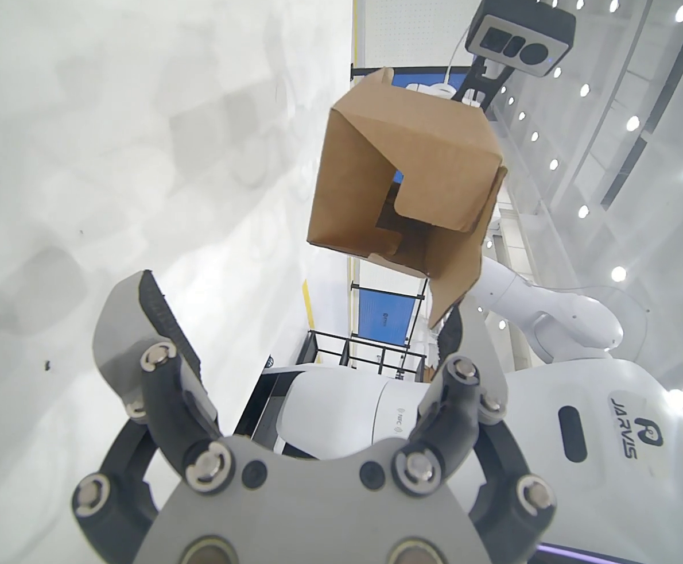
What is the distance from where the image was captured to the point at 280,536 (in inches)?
1.82

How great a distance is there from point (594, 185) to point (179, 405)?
5.873m

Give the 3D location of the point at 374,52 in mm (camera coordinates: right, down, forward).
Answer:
(304, -2065, 2418)

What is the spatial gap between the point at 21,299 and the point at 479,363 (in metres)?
0.178

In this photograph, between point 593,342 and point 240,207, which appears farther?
point 593,342

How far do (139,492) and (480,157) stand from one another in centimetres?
16.6

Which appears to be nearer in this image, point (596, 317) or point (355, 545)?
point (355, 545)

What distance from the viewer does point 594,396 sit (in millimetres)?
358

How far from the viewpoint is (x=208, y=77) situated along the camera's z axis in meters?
0.178

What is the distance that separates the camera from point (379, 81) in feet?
0.546

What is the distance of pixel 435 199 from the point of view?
135 mm

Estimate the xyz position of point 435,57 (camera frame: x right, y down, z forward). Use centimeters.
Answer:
(81.2, -192.5, 233.4)

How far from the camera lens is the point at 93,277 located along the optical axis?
0.409ft

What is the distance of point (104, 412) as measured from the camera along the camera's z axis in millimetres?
142

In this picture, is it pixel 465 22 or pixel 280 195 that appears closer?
pixel 280 195

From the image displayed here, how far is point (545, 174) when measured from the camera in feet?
17.210

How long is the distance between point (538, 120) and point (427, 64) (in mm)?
4396
